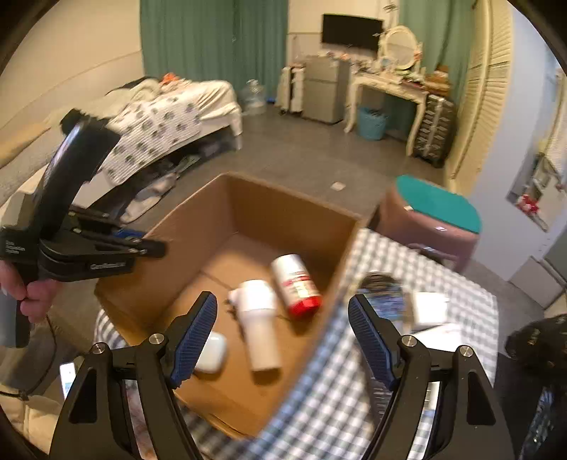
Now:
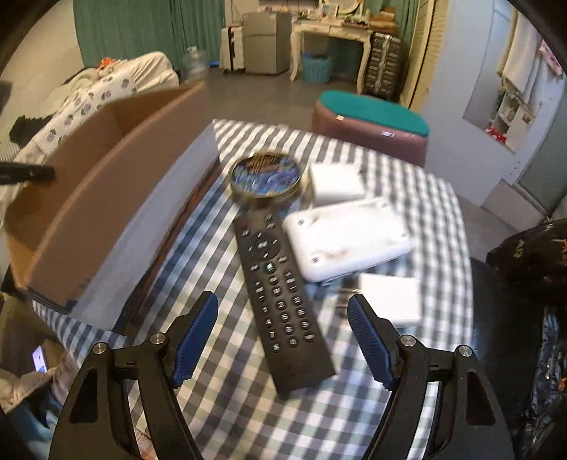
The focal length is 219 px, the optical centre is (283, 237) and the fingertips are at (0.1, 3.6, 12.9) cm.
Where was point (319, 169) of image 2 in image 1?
[420, 296]
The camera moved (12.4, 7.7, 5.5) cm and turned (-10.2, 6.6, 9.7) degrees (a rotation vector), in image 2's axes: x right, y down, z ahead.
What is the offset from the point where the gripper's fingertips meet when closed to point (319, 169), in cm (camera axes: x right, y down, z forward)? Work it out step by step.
Match in image 1: (420, 296)
Lens distortion: too large to triangulate
Depth by eye ≈ 21.2 cm
Right of the camera ≈ 3.6 cm
Down from the camera ≈ -6.9 cm
Offset = (right, down, depth) - fingertips = (3.6, -6.9, 21.2) - (0.1, 3.6, 12.9) = (3.5, -10.5, 8.3) cm
If I closed now, would that point be between the fingertips? no
